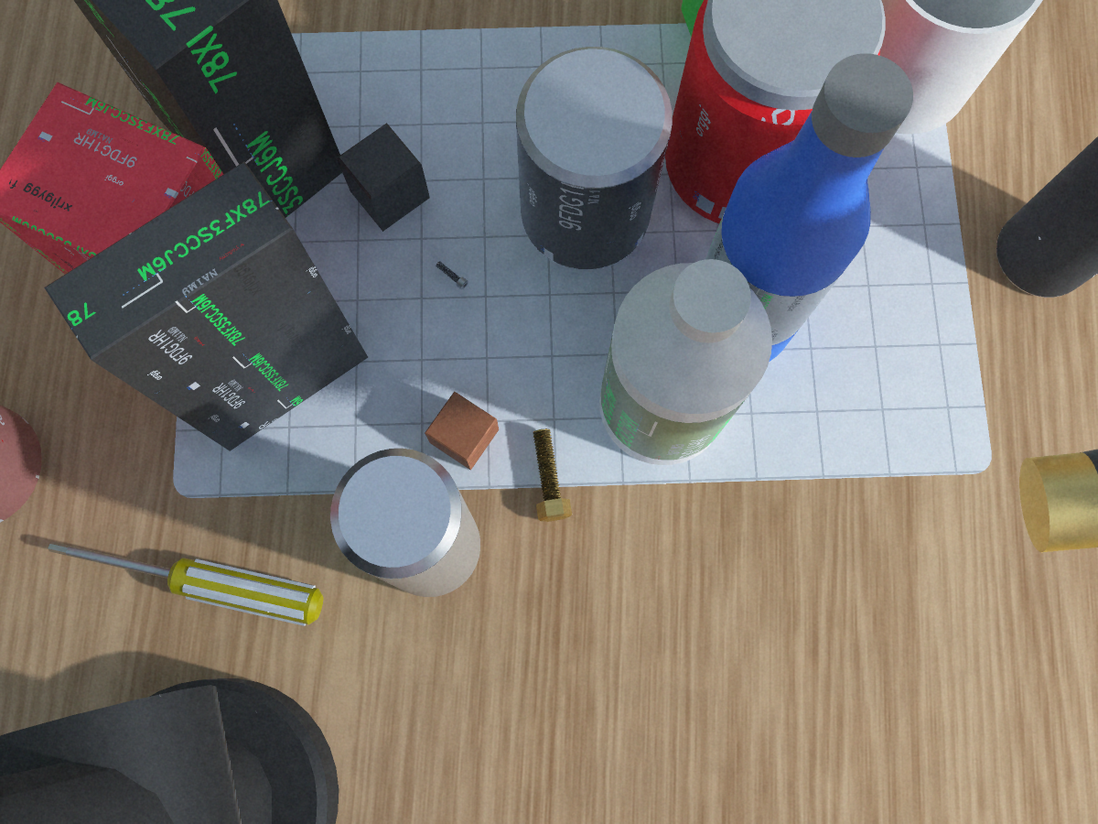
[INFO] camera range to pixel (369, 633): 52.3 cm
[INFO] the bolt located at (549, 481) distance to camera: 53.1 cm
[INFO] more distant: the bottle located at (683, 360) or the screwdriver located at (222, 585): The screwdriver
[INFO] extra depth of pixel (1017, 204) over pixel (733, 138): 9.7 cm
[INFO] line length the bottle located at (683, 360) to the bolt located at (549, 481): 14.4 cm
